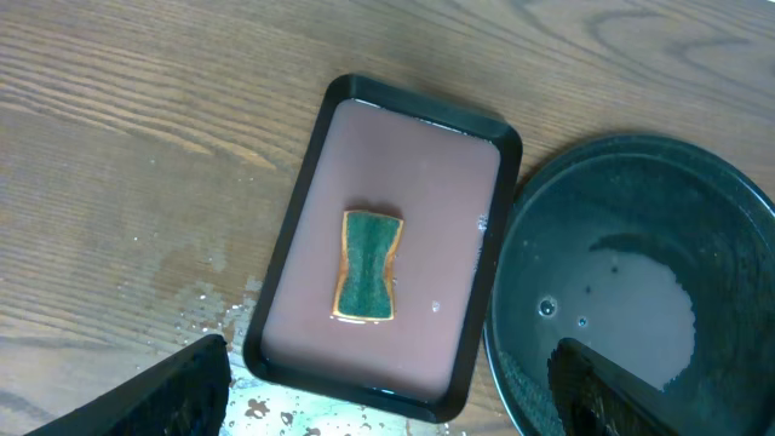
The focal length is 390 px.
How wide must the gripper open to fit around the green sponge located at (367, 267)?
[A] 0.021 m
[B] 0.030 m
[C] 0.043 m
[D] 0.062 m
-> C
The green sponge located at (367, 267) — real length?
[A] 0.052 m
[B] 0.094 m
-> B
